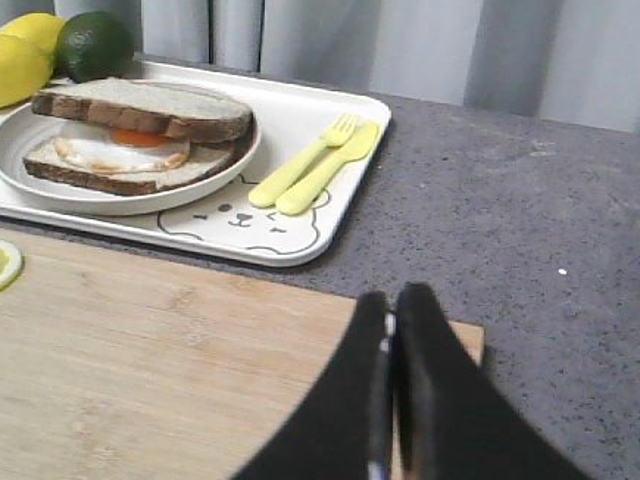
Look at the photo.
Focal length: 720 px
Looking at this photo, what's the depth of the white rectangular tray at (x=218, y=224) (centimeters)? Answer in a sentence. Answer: The white rectangular tray at (x=218, y=224) lies at roughly 51.0 centimeters from the camera.
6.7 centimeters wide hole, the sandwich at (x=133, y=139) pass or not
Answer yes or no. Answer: no
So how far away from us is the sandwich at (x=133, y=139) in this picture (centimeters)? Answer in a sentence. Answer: In camera coordinates, the sandwich at (x=133, y=139) has a depth of 54.6 centimeters.
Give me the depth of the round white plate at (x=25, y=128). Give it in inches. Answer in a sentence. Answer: The camera is separated from the round white plate at (x=25, y=128) by 22.6 inches.
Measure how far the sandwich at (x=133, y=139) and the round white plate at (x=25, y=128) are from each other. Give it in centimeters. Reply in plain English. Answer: Straight-line distance, the sandwich at (x=133, y=139) to the round white plate at (x=25, y=128): 9.8 centimeters.
